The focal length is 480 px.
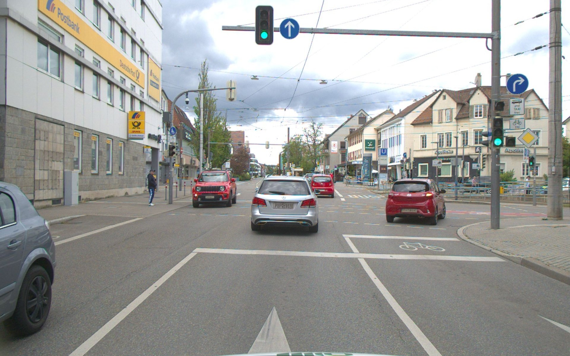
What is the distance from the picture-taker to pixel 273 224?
11.9 metres

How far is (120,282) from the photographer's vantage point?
6672 mm

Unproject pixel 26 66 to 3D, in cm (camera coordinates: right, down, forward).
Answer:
(-963, -379, 1755)

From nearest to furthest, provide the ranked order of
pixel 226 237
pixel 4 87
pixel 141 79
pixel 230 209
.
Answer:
pixel 226 237 < pixel 4 87 < pixel 230 209 < pixel 141 79

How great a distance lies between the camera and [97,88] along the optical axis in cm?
2545

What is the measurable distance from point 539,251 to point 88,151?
67.7ft

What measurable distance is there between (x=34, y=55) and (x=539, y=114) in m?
58.5

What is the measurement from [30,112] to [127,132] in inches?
499

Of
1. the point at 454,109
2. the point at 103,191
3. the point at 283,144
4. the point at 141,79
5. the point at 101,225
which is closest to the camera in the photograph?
the point at 101,225

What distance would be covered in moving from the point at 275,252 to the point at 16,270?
6.00 metres

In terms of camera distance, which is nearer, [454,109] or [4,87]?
[4,87]

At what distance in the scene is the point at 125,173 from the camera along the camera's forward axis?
3025 cm

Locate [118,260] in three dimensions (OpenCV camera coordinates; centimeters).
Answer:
(-301, 143, 844)

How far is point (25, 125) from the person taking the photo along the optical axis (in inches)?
688

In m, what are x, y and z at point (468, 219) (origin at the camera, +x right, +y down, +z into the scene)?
(6.57, 1.57, 17.62)

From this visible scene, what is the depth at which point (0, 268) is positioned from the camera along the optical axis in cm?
384

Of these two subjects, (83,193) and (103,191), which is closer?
(83,193)

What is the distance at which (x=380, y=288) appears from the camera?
22.3ft

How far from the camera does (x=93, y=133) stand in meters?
24.3

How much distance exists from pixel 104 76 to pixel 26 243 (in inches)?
914

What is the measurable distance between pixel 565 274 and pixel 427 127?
62.0 m

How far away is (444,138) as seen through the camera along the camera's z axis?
211ft

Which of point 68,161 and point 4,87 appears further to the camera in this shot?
point 68,161
